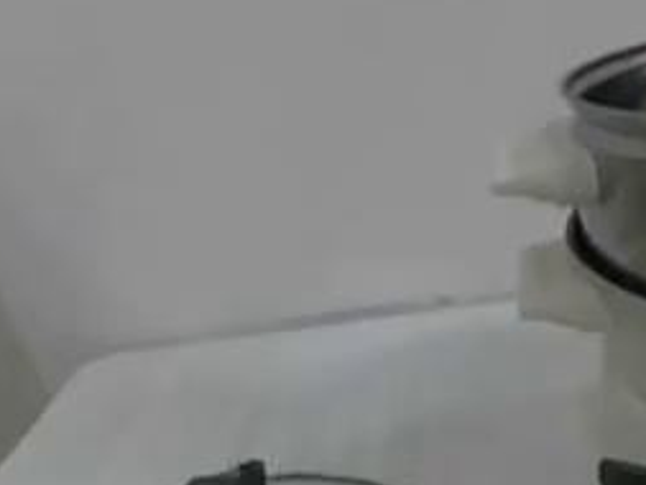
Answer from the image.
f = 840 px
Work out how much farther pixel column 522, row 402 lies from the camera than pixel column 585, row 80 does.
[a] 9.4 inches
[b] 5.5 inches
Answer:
b
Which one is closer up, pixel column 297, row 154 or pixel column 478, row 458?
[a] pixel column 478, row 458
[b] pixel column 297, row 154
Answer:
a
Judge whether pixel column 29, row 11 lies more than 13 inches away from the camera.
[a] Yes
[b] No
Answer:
a
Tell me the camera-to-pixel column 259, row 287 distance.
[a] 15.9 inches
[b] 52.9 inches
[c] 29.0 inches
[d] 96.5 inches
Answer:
c
